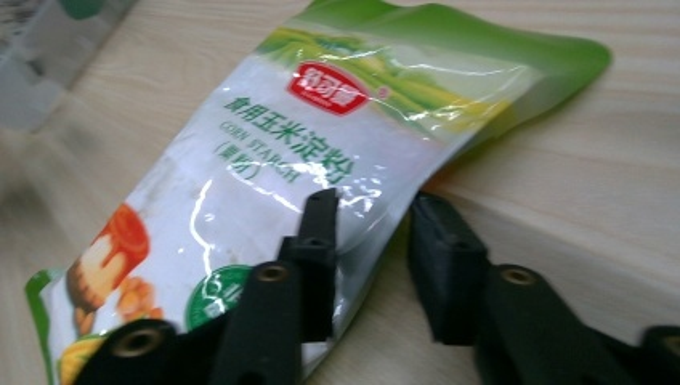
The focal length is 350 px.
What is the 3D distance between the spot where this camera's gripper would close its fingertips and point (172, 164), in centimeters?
7.0

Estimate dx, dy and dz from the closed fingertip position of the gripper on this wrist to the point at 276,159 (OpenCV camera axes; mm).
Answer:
(-30, -17, 3)

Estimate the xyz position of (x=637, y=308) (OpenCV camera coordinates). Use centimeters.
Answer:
(7.3, 2.8, 8.4)

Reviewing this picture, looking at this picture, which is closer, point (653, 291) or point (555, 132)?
point (653, 291)

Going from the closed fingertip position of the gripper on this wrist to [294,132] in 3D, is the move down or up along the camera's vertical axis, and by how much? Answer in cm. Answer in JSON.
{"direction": "up", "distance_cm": 2.7}

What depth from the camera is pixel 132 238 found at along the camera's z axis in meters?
0.119

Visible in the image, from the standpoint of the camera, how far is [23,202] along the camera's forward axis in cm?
29.2

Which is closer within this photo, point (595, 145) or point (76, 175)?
point (595, 145)

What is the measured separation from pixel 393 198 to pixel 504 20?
0.095m

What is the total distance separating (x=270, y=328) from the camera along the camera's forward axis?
2.12 inches

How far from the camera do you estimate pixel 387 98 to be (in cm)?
10.9

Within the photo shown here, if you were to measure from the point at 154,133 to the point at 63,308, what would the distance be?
15.9cm

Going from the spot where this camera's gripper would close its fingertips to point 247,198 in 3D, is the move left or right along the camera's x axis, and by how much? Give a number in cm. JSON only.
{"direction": "left", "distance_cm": 3.5}

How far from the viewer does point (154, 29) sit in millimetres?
308

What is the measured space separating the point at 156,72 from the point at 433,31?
0.234 meters

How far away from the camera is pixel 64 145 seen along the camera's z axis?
11.78 inches

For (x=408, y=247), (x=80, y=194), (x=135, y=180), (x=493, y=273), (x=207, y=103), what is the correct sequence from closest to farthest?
(x=493, y=273)
(x=408, y=247)
(x=207, y=103)
(x=135, y=180)
(x=80, y=194)

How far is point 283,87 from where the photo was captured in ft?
0.463

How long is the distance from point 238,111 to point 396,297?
9.3 cm

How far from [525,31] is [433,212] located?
0.094 meters

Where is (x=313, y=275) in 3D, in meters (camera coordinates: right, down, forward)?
(-0.005, 0.017, 0.070)

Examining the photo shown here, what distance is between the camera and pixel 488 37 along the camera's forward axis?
10.5cm

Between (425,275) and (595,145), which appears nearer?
(425,275)

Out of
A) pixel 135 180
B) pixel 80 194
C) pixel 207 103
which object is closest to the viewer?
pixel 207 103

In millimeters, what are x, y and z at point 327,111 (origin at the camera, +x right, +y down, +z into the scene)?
(-4, -27, 119)

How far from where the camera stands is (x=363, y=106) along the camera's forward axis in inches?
4.43

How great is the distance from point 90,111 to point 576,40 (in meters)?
0.351
